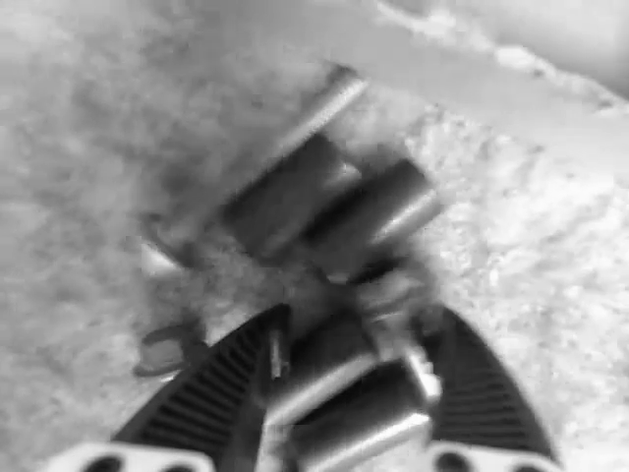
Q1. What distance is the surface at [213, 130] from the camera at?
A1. 12.0 cm

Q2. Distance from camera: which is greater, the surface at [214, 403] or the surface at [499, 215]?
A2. the surface at [499, 215]

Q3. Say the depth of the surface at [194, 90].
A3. 12.0 cm

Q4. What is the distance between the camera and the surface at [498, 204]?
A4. 11.7 cm

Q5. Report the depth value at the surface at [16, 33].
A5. 12.1 cm

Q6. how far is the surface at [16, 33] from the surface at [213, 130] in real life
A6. 6.1 cm

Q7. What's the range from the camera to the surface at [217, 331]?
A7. 12.6 cm

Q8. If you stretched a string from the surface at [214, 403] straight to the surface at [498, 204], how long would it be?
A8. 8.4 cm

